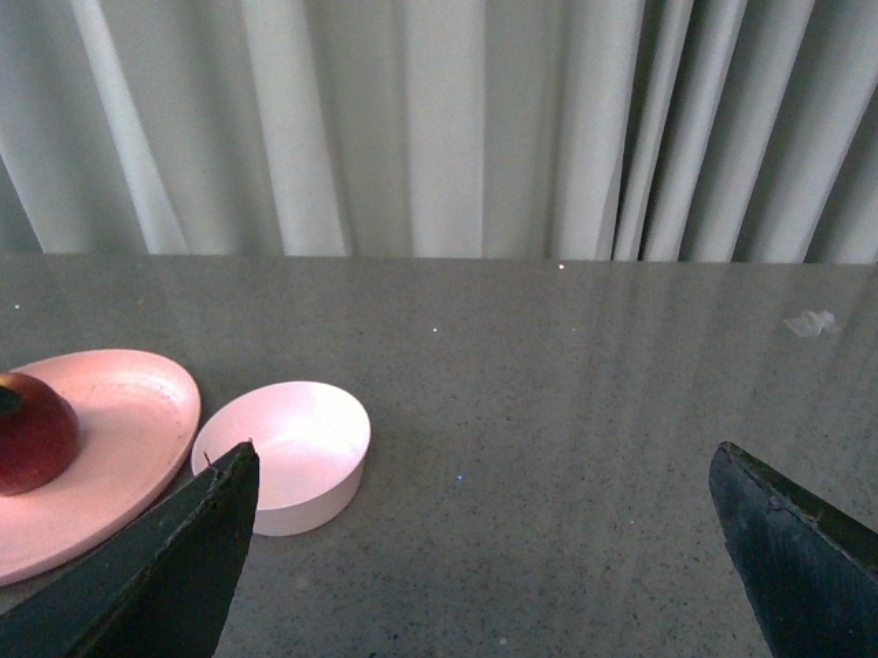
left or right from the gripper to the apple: left
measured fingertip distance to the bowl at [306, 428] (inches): 14
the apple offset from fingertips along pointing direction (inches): 9
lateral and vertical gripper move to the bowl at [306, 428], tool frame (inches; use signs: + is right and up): [-5, -8]
